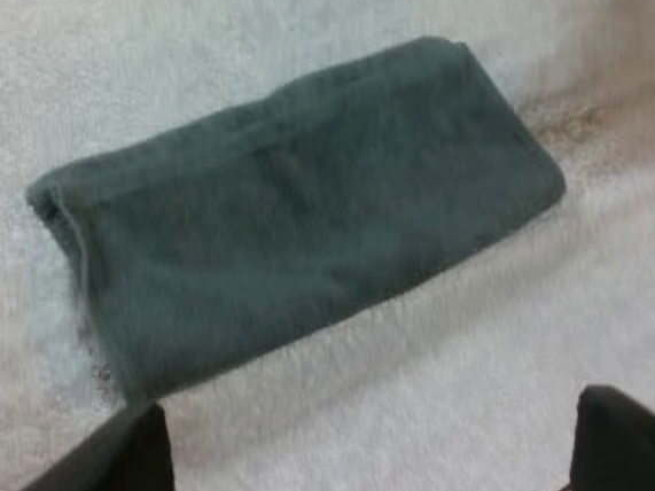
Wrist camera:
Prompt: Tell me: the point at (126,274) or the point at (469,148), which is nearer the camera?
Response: the point at (126,274)

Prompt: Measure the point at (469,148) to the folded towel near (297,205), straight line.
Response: around 12.7 centimeters

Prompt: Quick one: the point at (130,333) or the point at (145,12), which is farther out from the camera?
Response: the point at (145,12)

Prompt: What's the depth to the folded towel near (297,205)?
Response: around 41.7 centimeters

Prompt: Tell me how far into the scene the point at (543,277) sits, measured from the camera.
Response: around 45.8 centimeters

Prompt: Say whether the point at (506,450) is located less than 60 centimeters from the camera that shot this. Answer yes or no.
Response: yes

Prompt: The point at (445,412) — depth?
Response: around 41.5 centimeters

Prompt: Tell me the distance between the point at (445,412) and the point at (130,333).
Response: around 18.8 centimeters

